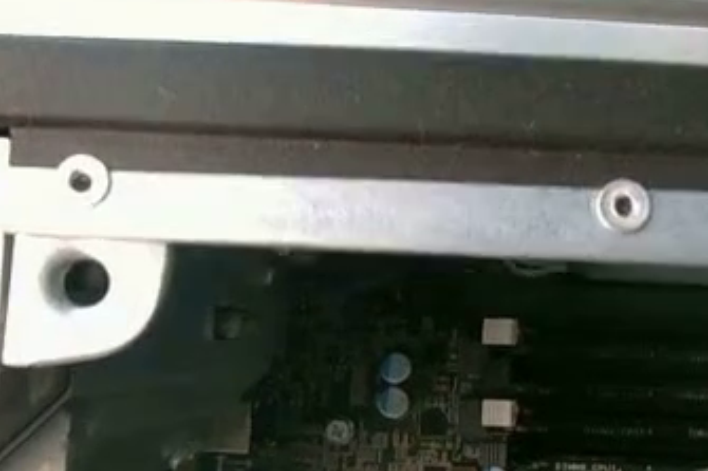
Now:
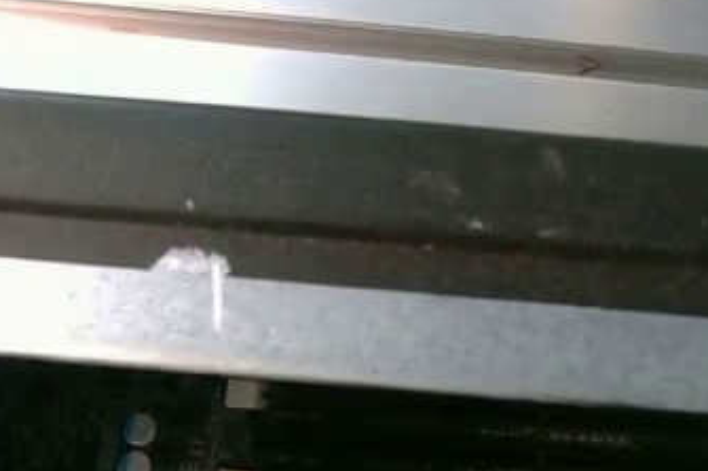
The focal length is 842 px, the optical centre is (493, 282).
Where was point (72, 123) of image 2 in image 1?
out of view
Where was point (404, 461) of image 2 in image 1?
[629, 387]
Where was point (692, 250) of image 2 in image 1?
moved
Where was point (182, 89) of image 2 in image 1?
hidden
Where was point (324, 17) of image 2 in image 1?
out of view
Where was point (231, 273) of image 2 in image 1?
out of view
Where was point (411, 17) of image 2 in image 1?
out of view
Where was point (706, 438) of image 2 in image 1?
out of view
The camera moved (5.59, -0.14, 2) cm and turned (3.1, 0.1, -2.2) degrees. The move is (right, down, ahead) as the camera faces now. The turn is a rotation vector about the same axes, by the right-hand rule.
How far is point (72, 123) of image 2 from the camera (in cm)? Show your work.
Match in image 1: out of view, so can't triangulate
Estimated depth ≈ 5.8 cm
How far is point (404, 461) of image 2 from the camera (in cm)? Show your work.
Match in image 1: (629, 387)
Lens distortion: small
With the camera's turn undone = (629, 387) rotated by (-3.1, -0.1, 2.2) degrees = (624, 439)
Shift in x = 624 - 404 = 220 px
Pixels from centre = 624 - 493 = 131 px
Depth = (focal length · move right - pixels from centre · move ahead) / shift = (842 · 5.59 - 131 · 2) / 220 = (4706.78 - 262) / 220 = 4444.78 / 220 = 20.2 cm
